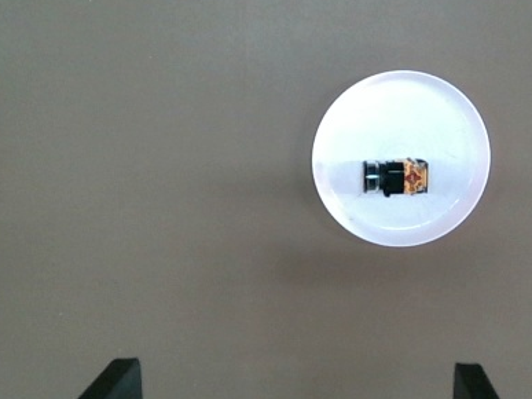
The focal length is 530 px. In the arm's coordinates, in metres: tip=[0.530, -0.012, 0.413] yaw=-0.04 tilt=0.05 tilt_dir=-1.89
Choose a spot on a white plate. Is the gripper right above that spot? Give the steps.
White plate: pixel (446, 131)
Where the gripper would land: (328, 175)
Gap right in the picture: about 0.125 m
Gap up in the picture: about 0.044 m
Picture right, in the arm's axes = (cos(yaw), sin(yaw)) = (cos(-0.04), sin(-0.04)) = (0.999, -0.040)
Picture up, in the arm's axes = (-sin(yaw), cos(yaw)) = (0.040, 0.999)
Move = gap right * picture right + gap up * picture up = 0.125 * (0.999, -0.040) + 0.044 * (0.040, 0.999) = (0.127, 0.039) m
New position = tip + move = (0.530, -0.012) + (0.127, 0.039) = (0.657, 0.027) m
Distance to move = sqrt(0.127^2 + 0.039^2) = 0.133 m
Lined up (within 0.02 m)? 0.133 >= 0.02, so no
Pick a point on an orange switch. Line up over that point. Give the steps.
Orange switch: pixel (395, 178)
Where the gripper would land: (328, 175)
Gap right in the picture: about 0.068 m
Gap up in the picture: about -0.001 m
Picture right, in the arm's axes = (cos(yaw), sin(yaw)) = (cos(-0.04), sin(-0.04)) = (0.999, -0.040)
Picture up, in the arm's axes = (-sin(yaw), cos(yaw)) = (0.040, 0.999)
Move = gap right * picture right + gap up * picture up = 0.068 * (0.999, -0.040) + (-0.001) * (0.040, 0.999) = (0.068, -0.004) m
New position = tip + move = (0.530, -0.012) + (0.068, -0.004) = (0.598, -0.016) m
Distance to move = sqrt(0.068^2 + (-0.004)^2) = 0.068 m
Lined up before moving (within 0.02 m)? 0.068 >= 0.02, so no
